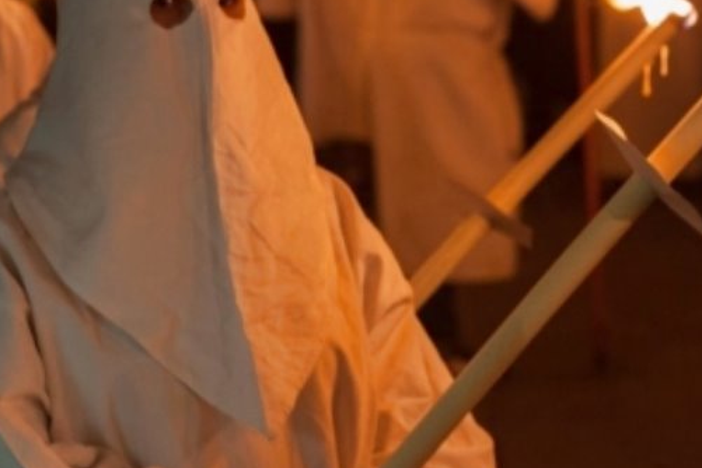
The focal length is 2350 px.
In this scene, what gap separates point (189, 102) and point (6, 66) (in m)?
2.17

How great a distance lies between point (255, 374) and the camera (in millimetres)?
3044

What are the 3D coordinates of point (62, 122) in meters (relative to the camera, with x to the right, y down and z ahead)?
(-0.39, -0.15, 3.17)

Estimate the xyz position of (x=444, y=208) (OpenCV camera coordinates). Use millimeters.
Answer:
(384, -106, 9642)

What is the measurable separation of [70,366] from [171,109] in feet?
1.19

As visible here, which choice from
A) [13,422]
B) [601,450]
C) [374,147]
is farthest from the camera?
[374,147]

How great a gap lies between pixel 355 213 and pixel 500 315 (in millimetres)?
7244

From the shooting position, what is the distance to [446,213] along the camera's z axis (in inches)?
380

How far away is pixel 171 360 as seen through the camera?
3.06 meters

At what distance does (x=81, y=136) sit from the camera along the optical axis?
3.13 metres

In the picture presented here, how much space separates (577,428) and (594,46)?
564 cm

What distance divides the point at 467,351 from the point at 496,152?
831 millimetres

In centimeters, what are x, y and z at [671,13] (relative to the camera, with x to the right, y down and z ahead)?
(43, -29, 315)

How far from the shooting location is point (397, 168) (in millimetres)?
9701

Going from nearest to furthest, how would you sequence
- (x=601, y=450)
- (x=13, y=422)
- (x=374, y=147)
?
(x=13, y=422) → (x=601, y=450) → (x=374, y=147)

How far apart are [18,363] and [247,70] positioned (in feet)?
1.58

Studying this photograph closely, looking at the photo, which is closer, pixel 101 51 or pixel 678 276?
pixel 101 51

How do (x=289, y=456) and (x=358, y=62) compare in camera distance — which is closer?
(x=289, y=456)

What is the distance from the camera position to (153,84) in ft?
10.0

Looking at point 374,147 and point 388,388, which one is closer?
point 388,388

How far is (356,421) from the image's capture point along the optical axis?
3.24 meters

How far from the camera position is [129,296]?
10.1 ft

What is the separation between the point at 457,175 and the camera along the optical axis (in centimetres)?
955
